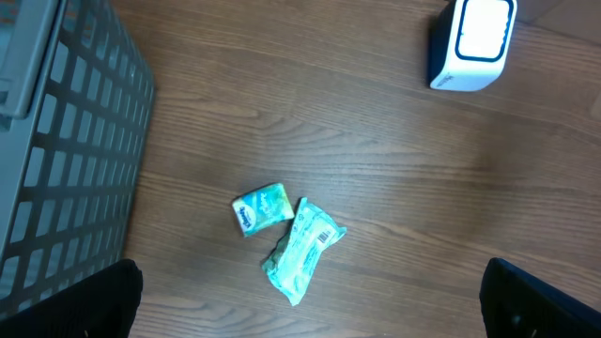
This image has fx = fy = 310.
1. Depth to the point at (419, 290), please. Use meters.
Approximately 0.461 meters.
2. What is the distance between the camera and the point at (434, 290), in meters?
The point at (434, 290) sits about 0.463 meters away.
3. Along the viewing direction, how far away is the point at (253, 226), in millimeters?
Depth: 415 millimeters.
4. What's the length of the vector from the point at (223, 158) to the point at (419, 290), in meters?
Roughly 0.354 meters.
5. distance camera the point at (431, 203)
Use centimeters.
Maybe 47.0 centimeters.
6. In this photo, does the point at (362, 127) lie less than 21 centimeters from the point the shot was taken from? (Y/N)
N
